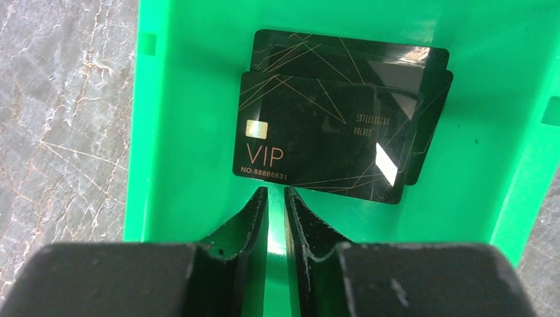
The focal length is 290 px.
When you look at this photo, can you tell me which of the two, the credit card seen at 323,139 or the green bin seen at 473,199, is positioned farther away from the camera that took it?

credit card

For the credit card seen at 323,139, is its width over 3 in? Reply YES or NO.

NO

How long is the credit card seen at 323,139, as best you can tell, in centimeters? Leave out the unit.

8.4

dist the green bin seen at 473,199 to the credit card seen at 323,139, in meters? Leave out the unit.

0.067

